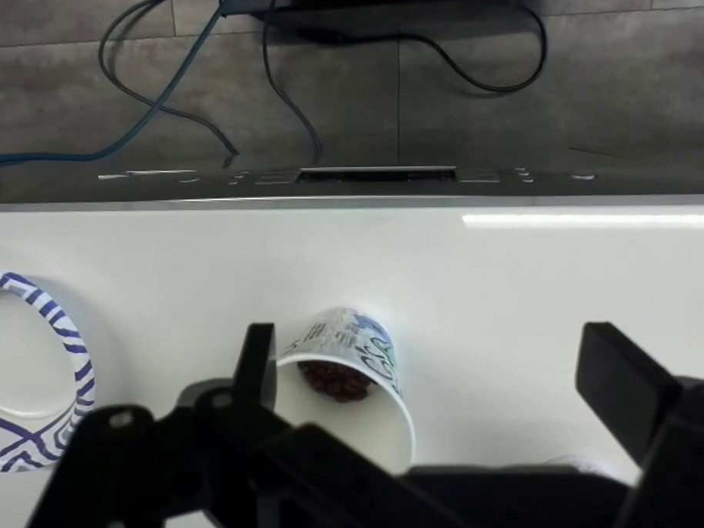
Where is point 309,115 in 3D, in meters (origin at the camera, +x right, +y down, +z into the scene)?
(-0.085, -0.298, 1.137)

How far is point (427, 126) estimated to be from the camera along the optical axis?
1127 millimetres

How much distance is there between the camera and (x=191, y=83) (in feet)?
3.732

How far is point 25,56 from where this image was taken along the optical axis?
3.801 feet

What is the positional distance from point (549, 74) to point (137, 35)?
809mm

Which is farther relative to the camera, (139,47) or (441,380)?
(139,47)

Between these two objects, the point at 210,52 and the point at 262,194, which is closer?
the point at 262,194

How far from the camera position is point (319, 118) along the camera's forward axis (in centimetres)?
113.7

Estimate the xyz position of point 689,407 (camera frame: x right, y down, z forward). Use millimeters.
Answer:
(66, 28, 114)

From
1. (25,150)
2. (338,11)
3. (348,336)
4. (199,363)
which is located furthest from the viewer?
(25,150)

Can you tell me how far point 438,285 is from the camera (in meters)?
0.363

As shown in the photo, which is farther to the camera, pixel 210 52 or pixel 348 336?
pixel 210 52

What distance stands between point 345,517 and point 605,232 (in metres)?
0.309

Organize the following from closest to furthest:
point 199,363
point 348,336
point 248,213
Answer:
point 348,336 < point 248,213 < point 199,363

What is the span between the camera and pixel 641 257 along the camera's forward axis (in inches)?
13.54

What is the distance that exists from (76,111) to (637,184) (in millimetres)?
1147

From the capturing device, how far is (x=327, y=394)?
0.383 metres

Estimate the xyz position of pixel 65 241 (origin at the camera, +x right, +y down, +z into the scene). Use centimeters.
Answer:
(-20.0, -1.6, 38.7)

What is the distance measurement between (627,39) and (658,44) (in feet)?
0.180

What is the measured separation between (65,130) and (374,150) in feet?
2.173

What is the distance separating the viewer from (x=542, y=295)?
1.169 feet

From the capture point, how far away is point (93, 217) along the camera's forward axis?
1.243 ft

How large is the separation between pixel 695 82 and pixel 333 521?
1.235 meters
